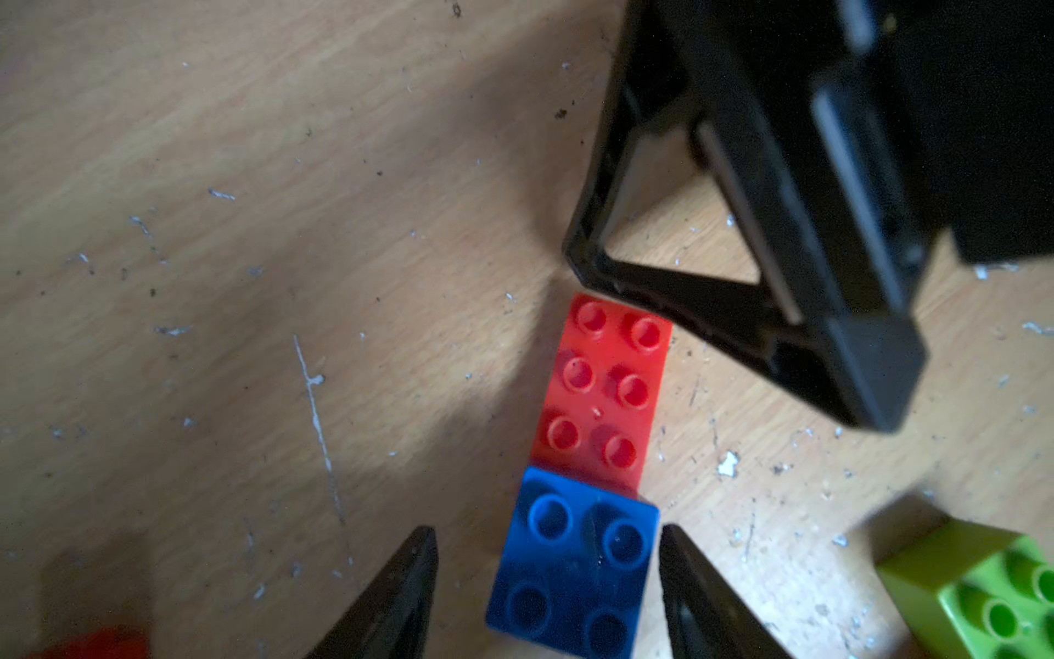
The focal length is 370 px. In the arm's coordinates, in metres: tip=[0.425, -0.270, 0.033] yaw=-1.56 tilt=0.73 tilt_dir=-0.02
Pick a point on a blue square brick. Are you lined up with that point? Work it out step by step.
Blue square brick: at (571, 565)
Going straight down, the gripper lands at: (539, 542)
Offset right in the image ≈ 0.008 m
Offset up in the image ≈ -0.004 m
Image right, in the arm's axes = (cos(yaw), sin(yaw)) = (cos(-1.56), sin(-1.56)) = (0.011, -1.000)
Image up, in the arm's axes = (-sin(yaw), cos(yaw)) = (1.000, 0.011)
Move = offset right * image right + offset up * image up = 0.008 * (0.011, -1.000) + (-0.004) * (1.000, 0.011) = (-0.004, -0.008) m
Goal = tip + move = (0.425, -0.270) + (-0.004, -0.008) = (0.421, -0.278) m
Length of the move = sqrt((-0.004)^2 + (-0.008)^2) = 0.009 m
Lined up (within 0.02 m)? 0.009 < 0.02, so yes
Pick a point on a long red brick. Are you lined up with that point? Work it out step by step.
Long red brick: at (604, 389)
Going straight down, the gripper lands at: (539, 542)
Offset right in the image ≈ 0.019 m
Offset up in the image ≈ 0.037 m
Image right, in the arm's axes = (cos(yaw), sin(yaw)) = (cos(-1.56), sin(-1.56)) = (0.011, -1.000)
Image up, in the arm's axes = (-sin(yaw), cos(yaw)) = (1.000, 0.011)
Move = offset right * image right + offset up * image up = 0.019 * (0.011, -1.000) + 0.037 * (1.000, 0.011) = (0.037, -0.019) m
Goal = tip + move = (0.425, -0.270) + (0.037, -0.019) = (0.462, -0.289) m
Length of the move = sqrt(0.037^2 + (-0.019)^2) = 0.042 m
Lined up (within 0.02 m)? 0.042 >= 0.02, so no
